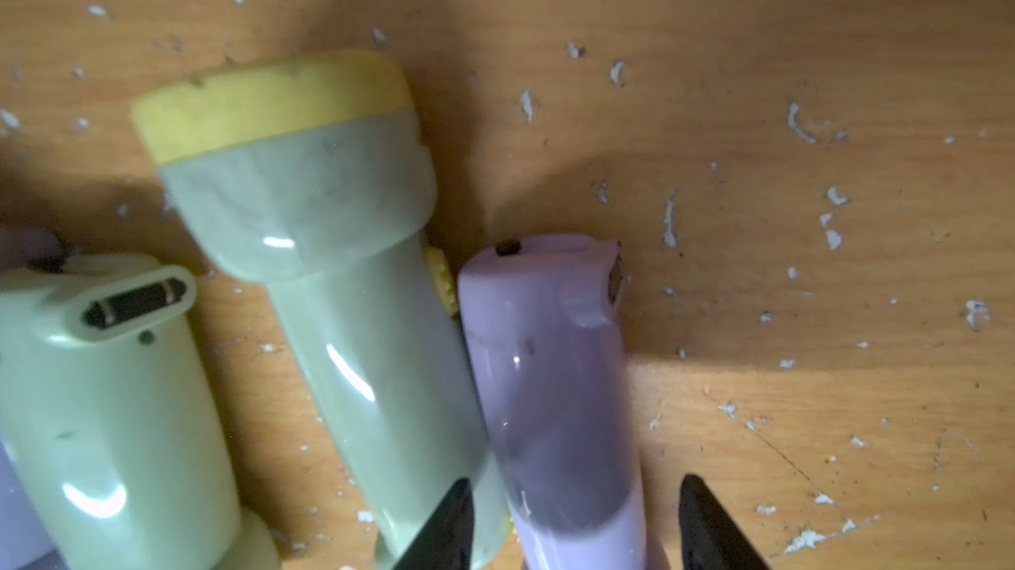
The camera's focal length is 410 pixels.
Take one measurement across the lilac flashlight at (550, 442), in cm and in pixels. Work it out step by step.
Actual size ≈ 3.3 cm
Edges: (493, 451), (632, 431)
Apparent size = sqrt((632 - 493)^2 + (451 - 431)^2) = 140 px
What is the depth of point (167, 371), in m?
0.104
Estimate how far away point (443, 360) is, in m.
0.095
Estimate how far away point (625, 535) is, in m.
0.101
